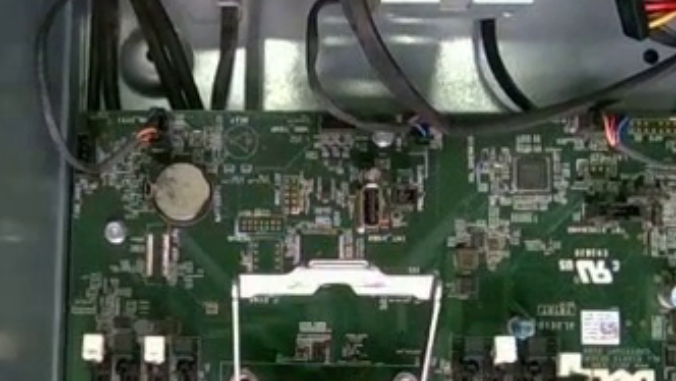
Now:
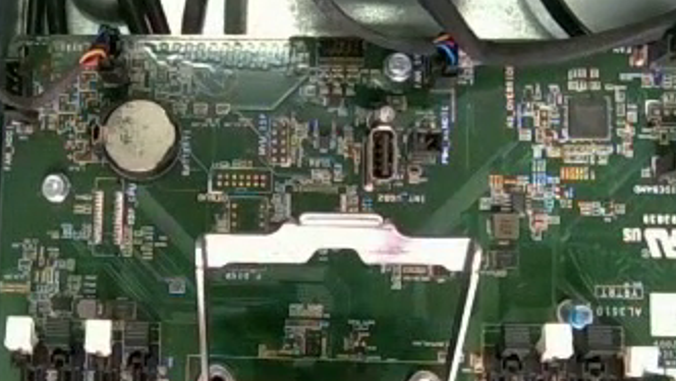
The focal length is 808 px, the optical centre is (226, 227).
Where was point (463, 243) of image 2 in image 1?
[429, 280]
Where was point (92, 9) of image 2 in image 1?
[139, 85]
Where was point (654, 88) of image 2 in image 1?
[584, 150]
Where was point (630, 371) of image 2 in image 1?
[560, 372]
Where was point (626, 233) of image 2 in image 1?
[561, 264]
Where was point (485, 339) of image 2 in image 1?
[452, 347]
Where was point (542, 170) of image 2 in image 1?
[496, 215]
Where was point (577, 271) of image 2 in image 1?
[523, 294]
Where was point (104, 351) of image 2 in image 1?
[159, 360]
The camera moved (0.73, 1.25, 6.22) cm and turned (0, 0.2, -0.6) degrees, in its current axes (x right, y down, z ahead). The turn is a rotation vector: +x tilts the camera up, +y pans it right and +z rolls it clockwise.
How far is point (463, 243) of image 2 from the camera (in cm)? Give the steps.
Match in image 1: (429, 280)
Lens distortion: small
Without the rotation = (429, 280) rotated by (0, -0.2, 0.6) degrees = (425, 282)
Disparity in y = 282 - 243 = 39 px
Pixels from centre = 282 - 227 = 55 px
Depth = (focal length * move down - pixels from centre * move ahead) / disparity = (808 * 1.25 - 55 * 6.22) / 39 = (1010 - 342.1) / 39 = 667.9 / 39 = 17.1 cm
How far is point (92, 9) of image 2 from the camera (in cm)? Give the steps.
Match in image 1: (139, 85)
Lens distortion: small
Without the rotation = (139, 85) rotated by (0, -0.2, 0.6) degrees = (138, 84)
Disparity in y = 84 - 9 = 75 px
Pixels from centre = 84 - 227 = -143 px
Depth = (focal length * move down - pixels from centre * move ahead) / disparity = (808 * 1.25 - (-143) * 6.22) / 75 = (1010 - (-889.46)) / 75 = 1899.46 / 75 = 25.3 cm
